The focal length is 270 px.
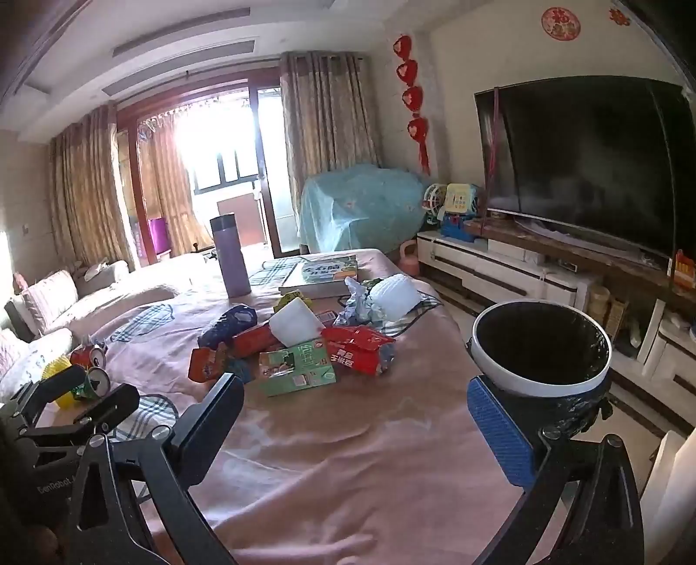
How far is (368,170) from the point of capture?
2.121 m

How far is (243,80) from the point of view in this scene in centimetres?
193.9

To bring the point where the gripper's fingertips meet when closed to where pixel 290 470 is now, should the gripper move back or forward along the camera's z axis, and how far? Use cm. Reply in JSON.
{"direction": "forward", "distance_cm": 6.5}

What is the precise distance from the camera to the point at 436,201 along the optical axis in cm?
166.9

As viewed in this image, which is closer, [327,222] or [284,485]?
[284,485]

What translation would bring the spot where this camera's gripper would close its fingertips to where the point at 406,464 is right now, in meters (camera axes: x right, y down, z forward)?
(0.043, 0.101, 0.059)

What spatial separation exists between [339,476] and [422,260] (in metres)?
1.732

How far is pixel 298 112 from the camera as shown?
2.055 m

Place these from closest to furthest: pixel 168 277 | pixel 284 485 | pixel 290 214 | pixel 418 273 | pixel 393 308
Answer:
1. pixel 284 485
2. pixel 393 308
3. pixel 168 277
4. pixel 418 273
5. pixel 290 214

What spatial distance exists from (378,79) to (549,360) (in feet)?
9.539

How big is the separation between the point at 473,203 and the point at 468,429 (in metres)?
1.502

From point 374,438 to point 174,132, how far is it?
421.8 cm

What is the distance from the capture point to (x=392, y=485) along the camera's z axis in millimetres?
173

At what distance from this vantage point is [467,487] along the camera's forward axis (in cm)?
15.6

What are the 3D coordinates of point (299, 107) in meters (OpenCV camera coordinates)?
(-0.521, -1.819, 2.042)

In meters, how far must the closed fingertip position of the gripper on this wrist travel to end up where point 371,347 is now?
0.150

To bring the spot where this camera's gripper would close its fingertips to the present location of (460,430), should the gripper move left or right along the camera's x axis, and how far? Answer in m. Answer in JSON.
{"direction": "right", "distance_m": 0.094}

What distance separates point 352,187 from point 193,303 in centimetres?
165.5

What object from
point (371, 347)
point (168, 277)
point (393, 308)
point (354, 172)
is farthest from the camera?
point (354, 172)

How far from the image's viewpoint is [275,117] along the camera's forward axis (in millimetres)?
2171

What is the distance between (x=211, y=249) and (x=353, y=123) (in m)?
2.621

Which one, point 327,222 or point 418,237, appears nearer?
point 418,237

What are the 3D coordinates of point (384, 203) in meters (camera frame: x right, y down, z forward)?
(0.217, -0.664, 1.790)

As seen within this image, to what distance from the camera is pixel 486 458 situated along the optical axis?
0.175 metres

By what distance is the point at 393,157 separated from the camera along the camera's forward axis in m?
2.354

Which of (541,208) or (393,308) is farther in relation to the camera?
(541,208)

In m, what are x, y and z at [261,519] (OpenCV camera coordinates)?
(-0.071, 0.170, 0.145)
